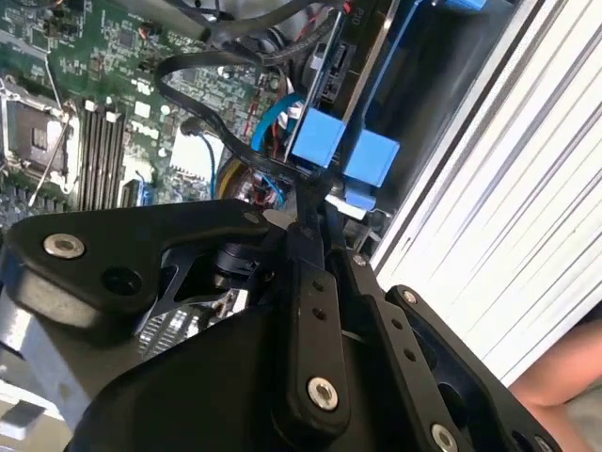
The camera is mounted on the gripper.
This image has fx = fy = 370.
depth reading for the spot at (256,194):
32.0 centimetres
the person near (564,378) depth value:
55.7 centimetres
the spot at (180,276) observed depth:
9.7 centimetres
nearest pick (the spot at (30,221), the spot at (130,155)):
The spot at (30,221)
